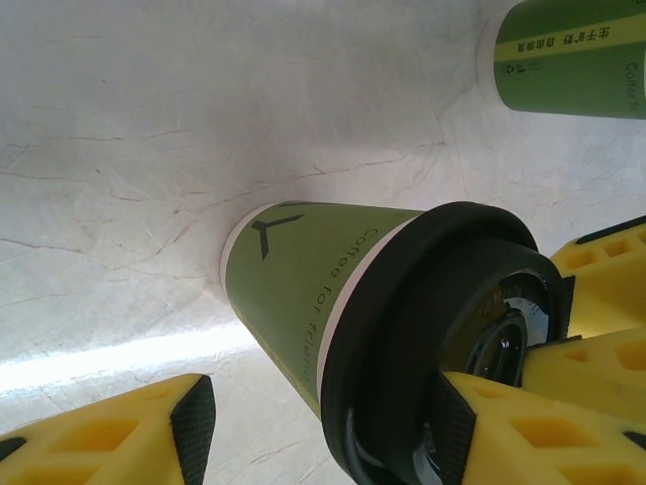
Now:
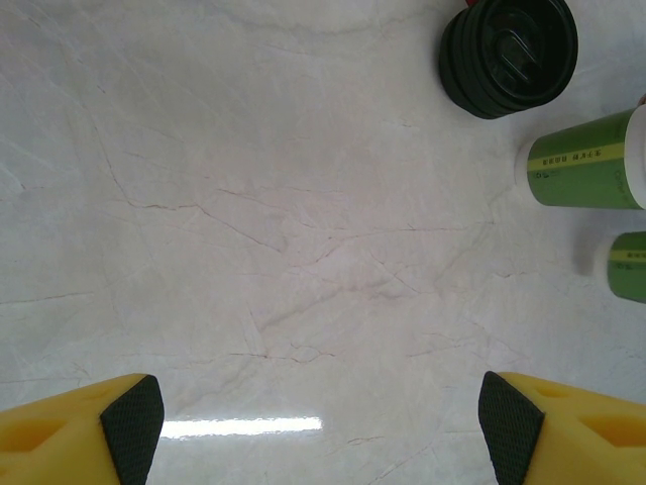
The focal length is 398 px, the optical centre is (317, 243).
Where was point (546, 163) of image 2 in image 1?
[523, 49]
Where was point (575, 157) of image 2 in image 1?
[568, 39]
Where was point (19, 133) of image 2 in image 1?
out of view
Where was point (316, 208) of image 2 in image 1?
[141, 166]
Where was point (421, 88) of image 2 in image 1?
out of view
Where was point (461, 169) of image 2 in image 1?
[397, 66]
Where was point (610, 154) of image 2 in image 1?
[623, 35]
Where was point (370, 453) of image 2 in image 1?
[283, 463]
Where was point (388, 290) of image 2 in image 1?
hidden
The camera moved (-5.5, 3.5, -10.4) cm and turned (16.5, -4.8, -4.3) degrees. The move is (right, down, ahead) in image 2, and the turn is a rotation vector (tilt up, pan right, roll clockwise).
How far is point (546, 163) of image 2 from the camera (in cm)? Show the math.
Match in image 1: (523, 49)
Lens distortion: small
With the camera's turn undone = (523, 49) rotated by (-16.5, 4.8, 4.3) degrees = (556, 187)
Disparity in y = 187 - 163 = 24 px
Pixels from centre = 187 - 243 = -56 px
Depth = (focal length × move down - pixels from centre × move ahead) / disparity = (398 × 3.5 - (-56) × (-10.4)) / 24 = (1393 - 582.4) / 24 = 810.6 / 24 = 33.8 cm
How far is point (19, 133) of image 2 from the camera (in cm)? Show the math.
Match in image 1: out of view, so can't triangulate
Depth by eye ≈ 18.7 cm
